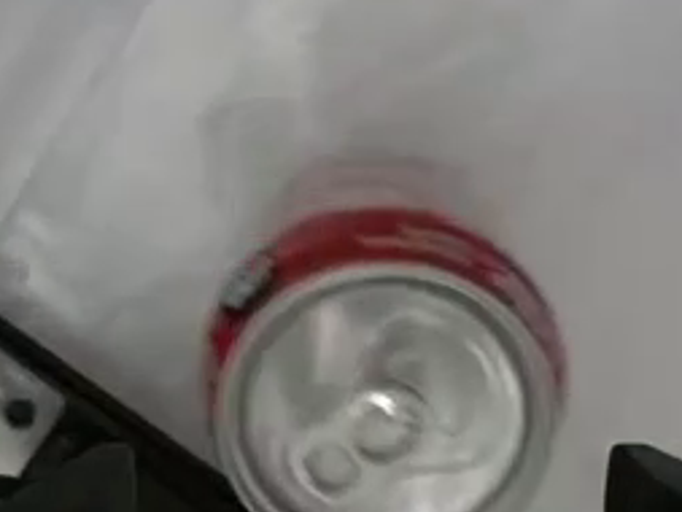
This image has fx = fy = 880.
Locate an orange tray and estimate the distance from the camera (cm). Not found
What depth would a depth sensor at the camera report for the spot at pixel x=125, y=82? About 24.7 cm
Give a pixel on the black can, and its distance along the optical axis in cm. Not in view
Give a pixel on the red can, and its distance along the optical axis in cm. x=386, y=389, 19.9 cm
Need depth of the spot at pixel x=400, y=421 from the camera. About 20.0 cm
